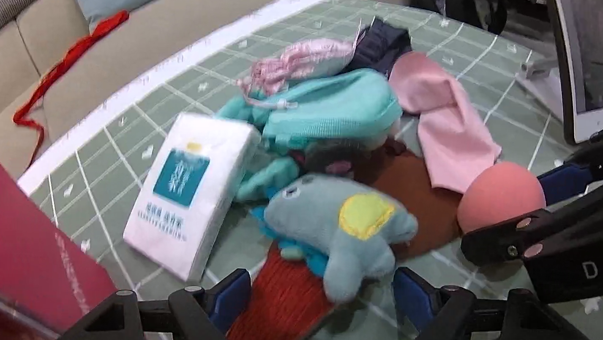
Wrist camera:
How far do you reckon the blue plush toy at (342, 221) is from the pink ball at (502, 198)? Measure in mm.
78 mm or so.
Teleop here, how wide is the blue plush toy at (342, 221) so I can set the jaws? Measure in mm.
About 47 mm, judging by the image.
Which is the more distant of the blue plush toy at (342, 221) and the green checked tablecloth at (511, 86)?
The green checked tablecloth sits farther back.
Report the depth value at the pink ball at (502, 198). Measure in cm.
Roughly 13.3 cm from the viewpoint.
